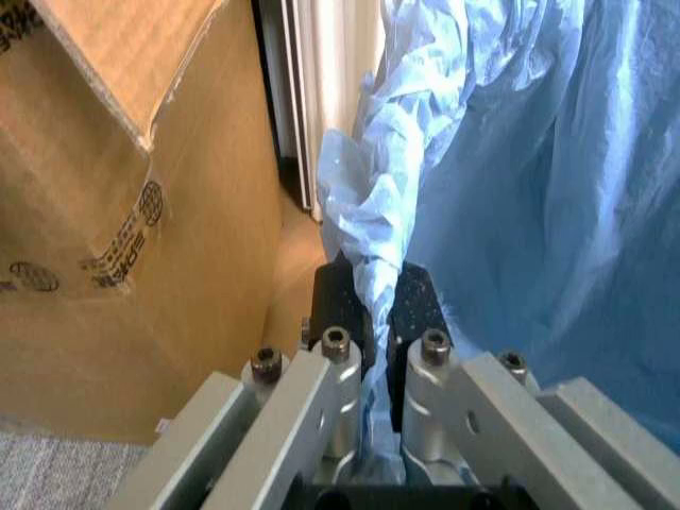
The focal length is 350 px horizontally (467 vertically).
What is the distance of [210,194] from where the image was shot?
0.350m

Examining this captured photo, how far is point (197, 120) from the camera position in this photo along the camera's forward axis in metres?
0.315

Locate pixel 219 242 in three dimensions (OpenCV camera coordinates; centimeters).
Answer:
(-12.8, -1.1, 37.7)

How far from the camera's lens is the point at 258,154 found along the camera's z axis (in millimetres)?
485

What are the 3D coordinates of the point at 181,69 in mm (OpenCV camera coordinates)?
(-85, -77, 188)

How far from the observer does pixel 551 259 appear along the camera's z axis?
207mm

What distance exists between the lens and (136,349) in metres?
0.290

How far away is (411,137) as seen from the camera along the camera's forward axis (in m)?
0.109

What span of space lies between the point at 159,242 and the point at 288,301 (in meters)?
0.311

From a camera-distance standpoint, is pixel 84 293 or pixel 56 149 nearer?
pixel 56 149

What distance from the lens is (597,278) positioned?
0.651 ft

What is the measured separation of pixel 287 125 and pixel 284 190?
96mm

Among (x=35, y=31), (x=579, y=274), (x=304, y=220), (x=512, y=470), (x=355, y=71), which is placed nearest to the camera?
(x=512, y=470)

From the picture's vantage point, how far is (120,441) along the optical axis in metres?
0.452

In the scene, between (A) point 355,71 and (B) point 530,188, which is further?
(A) point 355,71

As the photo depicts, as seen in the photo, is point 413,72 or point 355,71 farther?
point 355,71

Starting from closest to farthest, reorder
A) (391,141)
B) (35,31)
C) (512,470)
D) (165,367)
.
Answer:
(512,470) < (391,141) < (35,31) < (165,367)

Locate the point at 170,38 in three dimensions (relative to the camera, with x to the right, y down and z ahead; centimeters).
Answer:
(-8.8, -8.6, 18.1)

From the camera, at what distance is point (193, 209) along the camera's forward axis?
12.58 inches

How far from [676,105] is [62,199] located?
0.310 m

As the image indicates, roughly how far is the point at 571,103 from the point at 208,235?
1.022 ft

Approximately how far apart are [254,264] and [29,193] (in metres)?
0.315

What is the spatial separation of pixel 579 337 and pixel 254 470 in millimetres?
228
